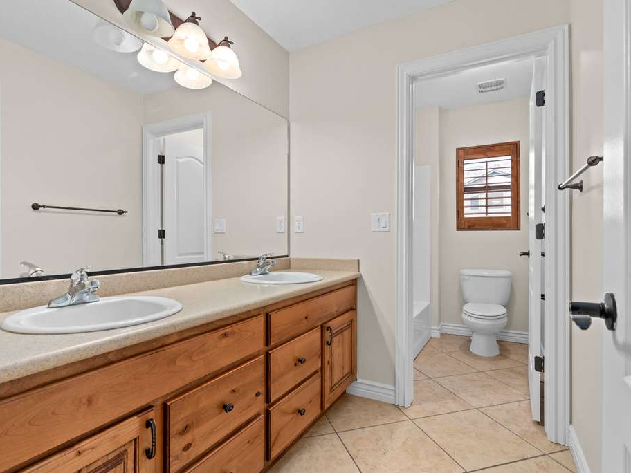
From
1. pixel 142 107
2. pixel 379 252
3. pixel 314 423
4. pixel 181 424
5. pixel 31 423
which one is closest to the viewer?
pixel 31 423

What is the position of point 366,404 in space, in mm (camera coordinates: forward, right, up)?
(2056, 309, -1019)

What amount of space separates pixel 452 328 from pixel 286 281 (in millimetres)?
2498

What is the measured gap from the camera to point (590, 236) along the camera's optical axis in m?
1.30

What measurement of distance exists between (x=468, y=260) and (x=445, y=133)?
1334 millimetres

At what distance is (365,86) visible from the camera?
214 cm

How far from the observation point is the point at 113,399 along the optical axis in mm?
789

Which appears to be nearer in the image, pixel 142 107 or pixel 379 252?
pixel 142 107

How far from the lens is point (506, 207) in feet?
10.8

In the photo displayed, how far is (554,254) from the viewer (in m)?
1.63

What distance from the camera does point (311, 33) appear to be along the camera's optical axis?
222 centimetres

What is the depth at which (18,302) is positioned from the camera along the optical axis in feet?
3.54

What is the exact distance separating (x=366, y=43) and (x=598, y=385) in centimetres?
210

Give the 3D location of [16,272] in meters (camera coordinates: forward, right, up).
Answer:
(1.09, -0.97, -0.12)

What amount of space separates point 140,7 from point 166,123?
46 centimetres

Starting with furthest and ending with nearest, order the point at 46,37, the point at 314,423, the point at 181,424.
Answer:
the point at 314,423 > the point at 46,37 > the point at 181,424

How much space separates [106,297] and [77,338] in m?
0.61

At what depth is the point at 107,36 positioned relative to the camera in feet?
4.42

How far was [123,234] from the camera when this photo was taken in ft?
4.62

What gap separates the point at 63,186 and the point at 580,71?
2110mm

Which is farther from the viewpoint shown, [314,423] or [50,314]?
[314,423]

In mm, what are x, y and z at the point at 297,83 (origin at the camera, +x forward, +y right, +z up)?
(2411, -126, 1094)

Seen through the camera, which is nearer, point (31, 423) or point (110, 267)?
point (31, 423)
